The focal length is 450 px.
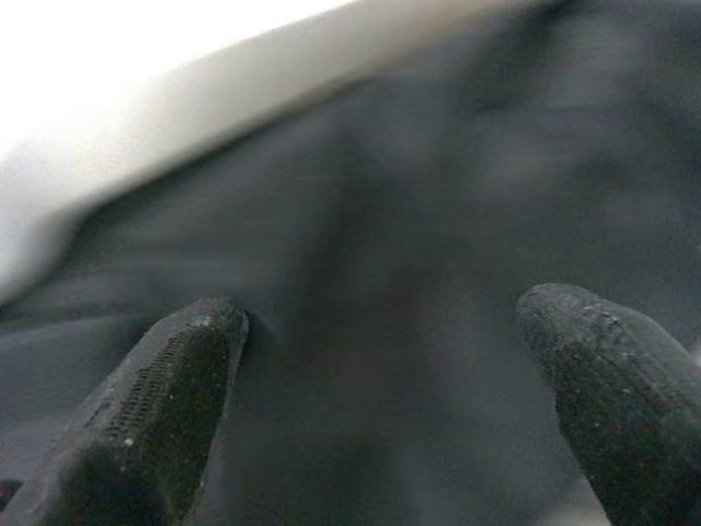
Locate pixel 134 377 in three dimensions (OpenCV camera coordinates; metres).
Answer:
(-0.033, 0.017, 0.066)

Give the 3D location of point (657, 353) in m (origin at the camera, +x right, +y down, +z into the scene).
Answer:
(0.045, 0.013, 0.066)

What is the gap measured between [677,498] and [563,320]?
0.032 metres

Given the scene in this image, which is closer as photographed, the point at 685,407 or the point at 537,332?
the point at 685,407

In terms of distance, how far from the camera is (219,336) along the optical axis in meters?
0.085

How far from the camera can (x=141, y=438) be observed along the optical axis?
0.196 ft

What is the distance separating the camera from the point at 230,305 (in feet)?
0.319

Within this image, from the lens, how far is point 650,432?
0.061 metres

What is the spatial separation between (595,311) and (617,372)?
0.014 meters

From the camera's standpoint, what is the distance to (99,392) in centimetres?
6.5

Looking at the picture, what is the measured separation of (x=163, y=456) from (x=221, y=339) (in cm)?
2.6

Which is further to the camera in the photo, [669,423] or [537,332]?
[537,332]

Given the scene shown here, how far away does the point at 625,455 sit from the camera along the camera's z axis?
0.214 feet

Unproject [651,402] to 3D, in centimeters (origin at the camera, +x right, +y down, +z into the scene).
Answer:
(4.1, 1.9, 6.2)

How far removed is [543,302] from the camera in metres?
0.092

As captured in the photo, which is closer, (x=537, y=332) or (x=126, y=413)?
(x=126, y=413)

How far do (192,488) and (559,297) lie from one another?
0.247 feet

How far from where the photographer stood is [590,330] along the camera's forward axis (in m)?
0.075

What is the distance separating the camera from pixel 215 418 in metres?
0.081
